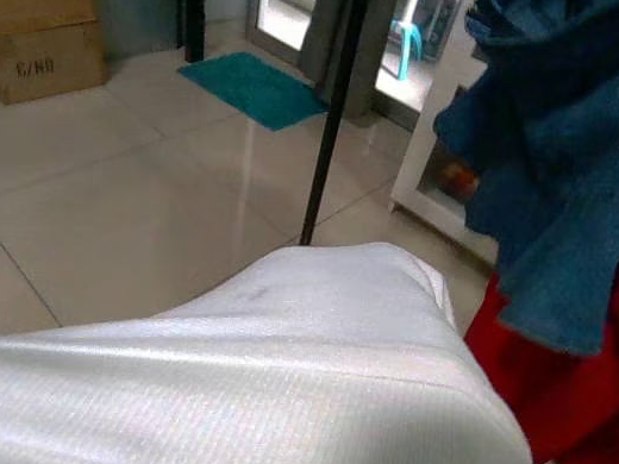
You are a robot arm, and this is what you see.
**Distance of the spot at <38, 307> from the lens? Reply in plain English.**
986 millimetres or so.

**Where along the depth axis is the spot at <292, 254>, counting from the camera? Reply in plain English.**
Its depth is about 239 millimetres.

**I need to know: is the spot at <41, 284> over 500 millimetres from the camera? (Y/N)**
Y

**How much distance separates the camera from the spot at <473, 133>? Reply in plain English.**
It's roughly 662 millimetres from the lens.

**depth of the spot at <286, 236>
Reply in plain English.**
The depth is 1256 millimetres.

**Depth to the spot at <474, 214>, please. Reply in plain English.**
638 millimetres.

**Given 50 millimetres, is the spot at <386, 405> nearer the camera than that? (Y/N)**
N

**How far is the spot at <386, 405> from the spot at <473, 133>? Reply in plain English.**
I'd say 616 millimetres.

